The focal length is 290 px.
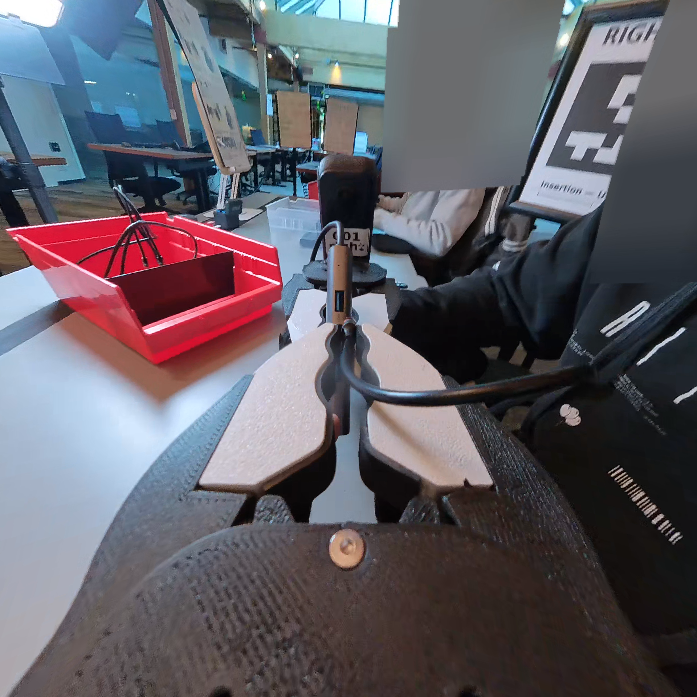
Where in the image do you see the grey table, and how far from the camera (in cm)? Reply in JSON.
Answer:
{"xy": [75, 415], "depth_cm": 27.9}

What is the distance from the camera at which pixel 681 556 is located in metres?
0.167

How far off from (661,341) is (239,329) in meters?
0.441

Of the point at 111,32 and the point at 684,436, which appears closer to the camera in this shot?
the point at 684,436

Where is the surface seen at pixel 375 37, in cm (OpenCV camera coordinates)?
(45.5, -523.8, 492.1)

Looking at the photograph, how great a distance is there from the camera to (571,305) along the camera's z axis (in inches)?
12.76

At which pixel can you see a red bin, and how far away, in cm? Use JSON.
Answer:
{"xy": [150, 286], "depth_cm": 38.7}

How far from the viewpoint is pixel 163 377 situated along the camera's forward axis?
1.087 ft

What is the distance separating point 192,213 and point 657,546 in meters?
4.737

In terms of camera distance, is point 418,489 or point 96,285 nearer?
point 418,489

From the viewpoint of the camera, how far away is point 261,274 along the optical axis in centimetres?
45.8

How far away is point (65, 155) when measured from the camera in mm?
4544

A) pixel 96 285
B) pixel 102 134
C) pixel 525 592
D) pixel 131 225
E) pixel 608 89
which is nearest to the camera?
pixel 525 592

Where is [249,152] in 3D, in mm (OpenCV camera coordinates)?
(-1418, -2802, 4176)

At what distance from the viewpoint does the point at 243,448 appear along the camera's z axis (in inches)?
2.80

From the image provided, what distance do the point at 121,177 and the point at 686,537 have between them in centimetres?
407.9

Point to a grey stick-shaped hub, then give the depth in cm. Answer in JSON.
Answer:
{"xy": [339, 275], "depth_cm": 16.3}

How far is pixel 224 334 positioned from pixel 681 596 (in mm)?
467

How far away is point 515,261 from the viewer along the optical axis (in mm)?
375

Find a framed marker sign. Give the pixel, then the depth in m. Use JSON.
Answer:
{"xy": [603, 113], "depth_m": 0.501}

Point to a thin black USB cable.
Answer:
(452,392)

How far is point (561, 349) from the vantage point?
0.367m
